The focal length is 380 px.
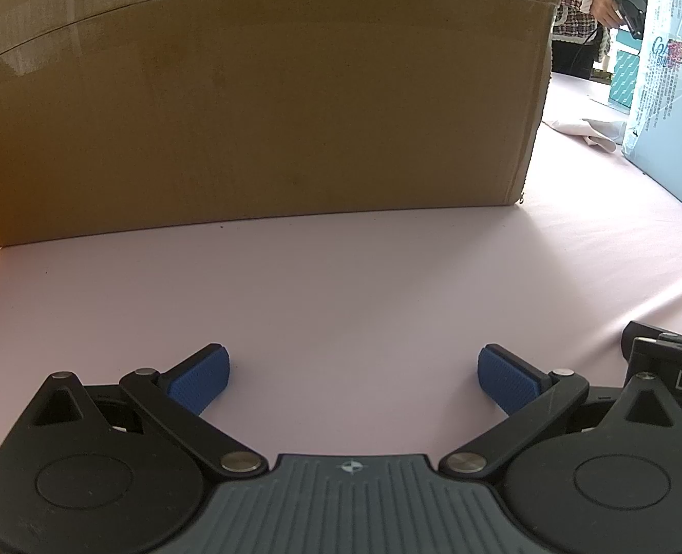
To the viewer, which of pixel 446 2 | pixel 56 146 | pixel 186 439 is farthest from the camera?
pixel 56 146

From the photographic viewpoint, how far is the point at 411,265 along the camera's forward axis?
0.202 metres

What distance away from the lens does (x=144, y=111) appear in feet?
0.568

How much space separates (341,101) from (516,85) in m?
0.102

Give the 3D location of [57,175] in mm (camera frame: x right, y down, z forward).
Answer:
(-179, -61, 188)

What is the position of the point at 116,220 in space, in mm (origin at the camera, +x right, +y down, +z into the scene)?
(-147, -35, 220)

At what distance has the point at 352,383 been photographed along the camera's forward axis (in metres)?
0.147

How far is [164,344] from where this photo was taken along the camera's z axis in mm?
161

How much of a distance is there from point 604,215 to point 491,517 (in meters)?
0.281

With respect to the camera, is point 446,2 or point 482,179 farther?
point 482,179

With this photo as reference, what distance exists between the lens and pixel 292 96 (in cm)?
18.1

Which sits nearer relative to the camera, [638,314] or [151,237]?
[638,314]

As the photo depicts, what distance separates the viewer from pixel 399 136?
0.669 feet

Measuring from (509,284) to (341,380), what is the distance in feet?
0.341

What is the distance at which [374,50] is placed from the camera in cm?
16.7

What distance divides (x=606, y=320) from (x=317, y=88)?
0.632ft

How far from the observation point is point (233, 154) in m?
0.201

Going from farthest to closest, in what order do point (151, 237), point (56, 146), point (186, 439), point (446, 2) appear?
point (151, 237) > point (56, 146) > point (446, 2) > point (186, 439)

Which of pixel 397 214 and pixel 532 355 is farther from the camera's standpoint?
pixel 397 214

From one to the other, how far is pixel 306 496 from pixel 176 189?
20.1 centimetres

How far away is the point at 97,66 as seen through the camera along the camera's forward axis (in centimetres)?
14.9

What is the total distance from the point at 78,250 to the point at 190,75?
14.2 cm

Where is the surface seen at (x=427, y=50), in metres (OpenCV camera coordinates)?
(0.043, -0.115, 0.168)
